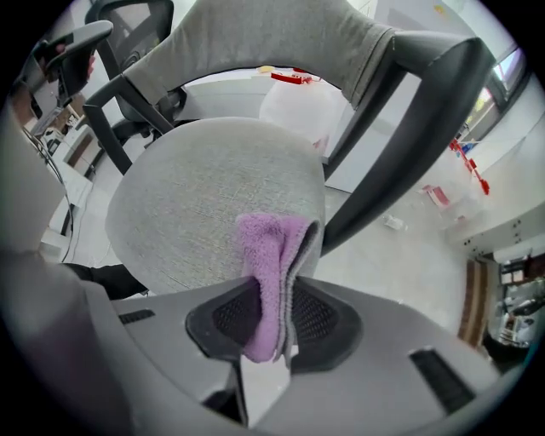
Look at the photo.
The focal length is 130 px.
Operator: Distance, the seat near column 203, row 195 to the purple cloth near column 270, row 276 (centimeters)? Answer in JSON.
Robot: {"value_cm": 12.7}
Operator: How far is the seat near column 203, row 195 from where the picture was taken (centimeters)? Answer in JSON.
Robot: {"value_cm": 15.1}
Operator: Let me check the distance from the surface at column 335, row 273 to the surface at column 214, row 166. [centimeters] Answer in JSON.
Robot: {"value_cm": 68.8}
